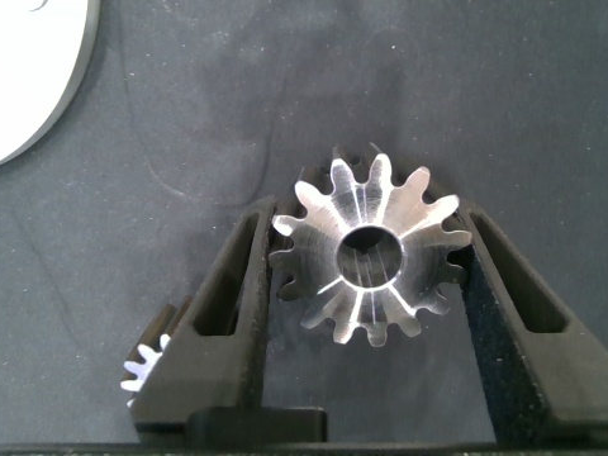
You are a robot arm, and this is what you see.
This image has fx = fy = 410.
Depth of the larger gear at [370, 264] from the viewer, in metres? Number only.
0.110
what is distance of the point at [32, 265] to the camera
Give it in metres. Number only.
0.146
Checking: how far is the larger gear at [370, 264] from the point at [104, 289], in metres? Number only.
0.097
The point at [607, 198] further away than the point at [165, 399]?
yes
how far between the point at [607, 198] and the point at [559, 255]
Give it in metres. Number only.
0.024
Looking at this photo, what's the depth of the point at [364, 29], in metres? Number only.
0.119
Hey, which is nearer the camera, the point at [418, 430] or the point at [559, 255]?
point at [559, 255]
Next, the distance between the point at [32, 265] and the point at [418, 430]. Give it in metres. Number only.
0.160
